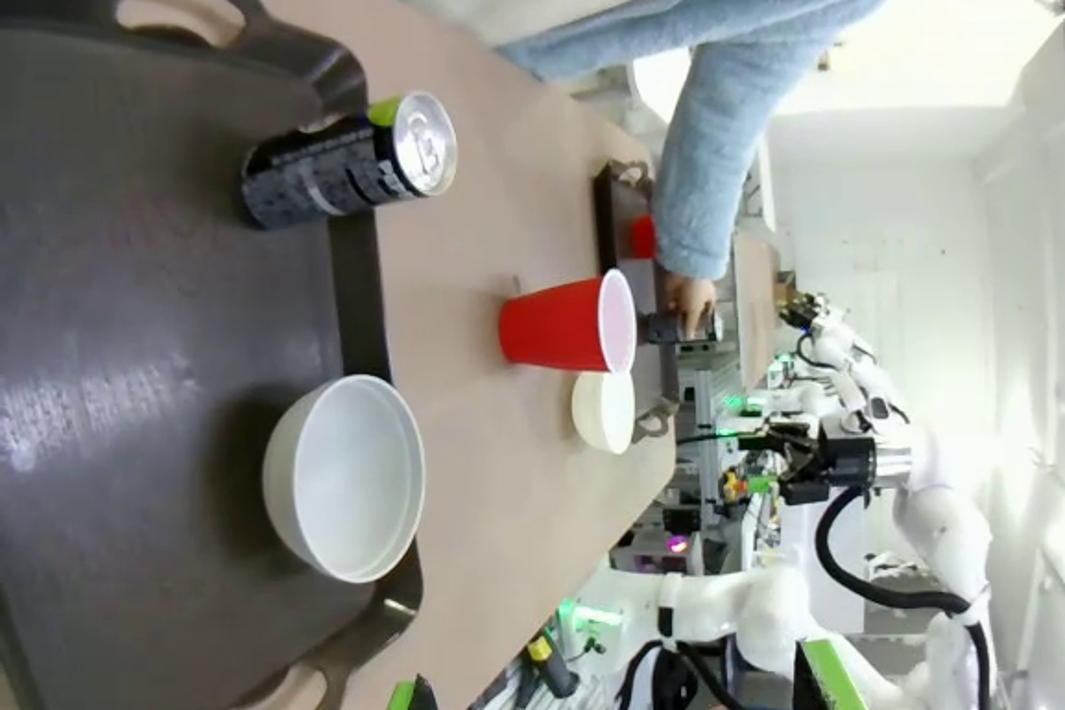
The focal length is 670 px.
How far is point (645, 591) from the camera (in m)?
1.057
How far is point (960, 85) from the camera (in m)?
3.351
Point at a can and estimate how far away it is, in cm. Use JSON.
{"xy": [346, 165], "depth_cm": 29.9}
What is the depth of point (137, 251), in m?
0.269
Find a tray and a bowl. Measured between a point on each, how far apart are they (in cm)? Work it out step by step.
Tray: at (167, 327), depth ≈ 29.2 cm
Bowl: at (346, 461), depth ≈ 38.4 cm
Difference in the image plane ≈ 9.9 cm
Depth difference = 38.4 - 29.2 = 9.2 cm
Straight-line distance = sqrt(difference in the image plane^2 + depth difference^2) = sqrt(9.9^2 + 9.2^2) = 13.5 cm
